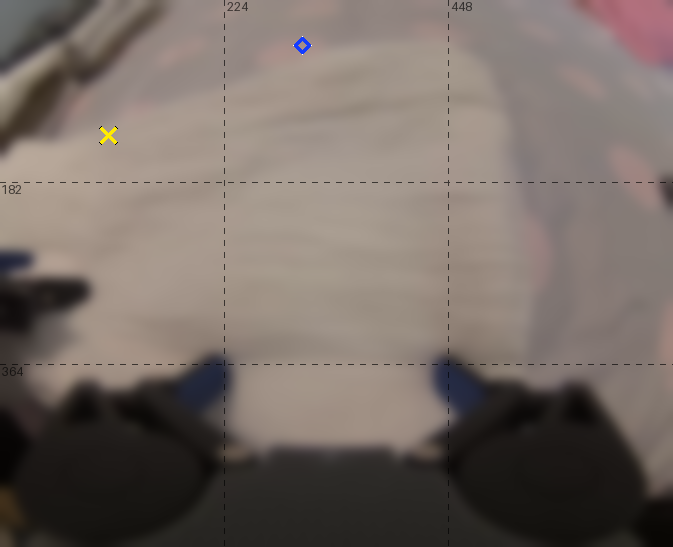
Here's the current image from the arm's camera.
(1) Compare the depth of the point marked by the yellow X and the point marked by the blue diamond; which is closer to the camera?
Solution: It looks like the point marked by the yellow X is nearer.
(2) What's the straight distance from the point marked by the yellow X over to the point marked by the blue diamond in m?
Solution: Looks like 0.218 meters.
